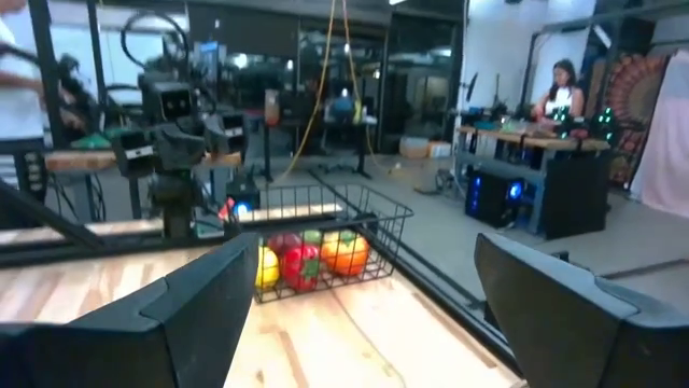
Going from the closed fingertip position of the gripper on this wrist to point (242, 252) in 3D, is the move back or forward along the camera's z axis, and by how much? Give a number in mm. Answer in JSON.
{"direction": "back", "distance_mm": 18}

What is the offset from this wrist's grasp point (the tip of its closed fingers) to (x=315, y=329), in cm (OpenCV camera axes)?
(-4.7, 16.4, 36.0)

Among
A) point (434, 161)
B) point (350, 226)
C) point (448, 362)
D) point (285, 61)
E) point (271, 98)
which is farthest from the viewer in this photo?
point (434, 161)

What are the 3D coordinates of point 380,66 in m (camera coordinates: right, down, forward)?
(0.494, -1.680, 4.678)

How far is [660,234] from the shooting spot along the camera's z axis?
327.3cm

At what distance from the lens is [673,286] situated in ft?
7.741

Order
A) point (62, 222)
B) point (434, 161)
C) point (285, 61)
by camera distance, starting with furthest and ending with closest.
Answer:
point (434, 161)
point (285, 61)
point (62, 222)

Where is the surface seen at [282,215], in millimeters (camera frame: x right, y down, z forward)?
(-150, 55, 870)

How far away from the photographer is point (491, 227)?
3.174 m

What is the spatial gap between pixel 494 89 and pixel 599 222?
2.040 meters

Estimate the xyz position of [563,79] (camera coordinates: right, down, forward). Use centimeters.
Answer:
(201.1, -103.4, 318.0)

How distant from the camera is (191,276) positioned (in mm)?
75

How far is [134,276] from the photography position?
1.880 ft

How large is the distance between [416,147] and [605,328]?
5.281 metres

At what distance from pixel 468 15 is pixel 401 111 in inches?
60.23

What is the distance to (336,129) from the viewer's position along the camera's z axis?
461.6 cm

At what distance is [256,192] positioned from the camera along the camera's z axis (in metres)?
2.273

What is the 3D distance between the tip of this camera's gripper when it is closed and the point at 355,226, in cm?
68.2

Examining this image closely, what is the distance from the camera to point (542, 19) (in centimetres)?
412.6

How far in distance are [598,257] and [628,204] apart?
2.085 m

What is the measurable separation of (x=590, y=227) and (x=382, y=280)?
3.439 m

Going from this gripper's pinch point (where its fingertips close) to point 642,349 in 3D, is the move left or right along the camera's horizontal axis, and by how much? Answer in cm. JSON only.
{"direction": "right", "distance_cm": 3.7}

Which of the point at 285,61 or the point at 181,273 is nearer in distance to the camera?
the point at 181,273

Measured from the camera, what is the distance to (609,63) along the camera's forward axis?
316.4 centimetres

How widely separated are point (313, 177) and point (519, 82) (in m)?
2.807

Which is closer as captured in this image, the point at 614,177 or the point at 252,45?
the point at 252,45

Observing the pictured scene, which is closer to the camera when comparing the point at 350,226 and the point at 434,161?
the point at 350,226
